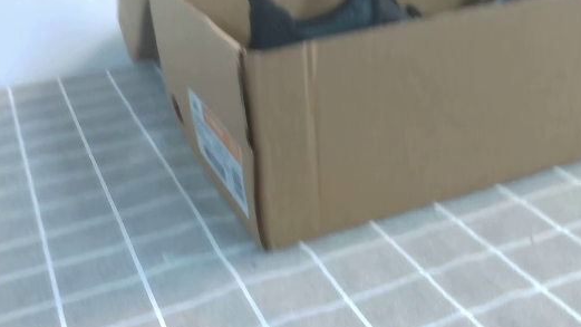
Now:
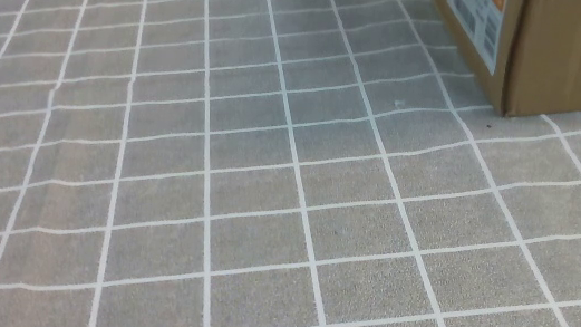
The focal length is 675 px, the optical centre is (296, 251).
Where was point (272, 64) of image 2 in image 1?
[36, 239]
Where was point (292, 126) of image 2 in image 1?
[61, 301]
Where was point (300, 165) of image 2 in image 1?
out of view
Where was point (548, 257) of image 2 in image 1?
out of view
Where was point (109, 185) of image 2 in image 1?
out of view
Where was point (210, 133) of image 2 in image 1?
out of view
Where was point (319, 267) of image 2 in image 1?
out of view
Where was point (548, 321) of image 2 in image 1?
out of view
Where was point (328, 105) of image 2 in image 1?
[97, 272]
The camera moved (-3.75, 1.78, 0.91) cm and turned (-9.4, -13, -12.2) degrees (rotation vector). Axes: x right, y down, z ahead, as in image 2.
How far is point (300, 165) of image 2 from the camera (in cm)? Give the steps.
Match in image 1: out of view, so can't triangulate
Depth by eye ≈ 36.7 cm
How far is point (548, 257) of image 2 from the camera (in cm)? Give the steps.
Match in image 1: out of view, so can't triangulate
Depth by eye ≈ 30.5 cm
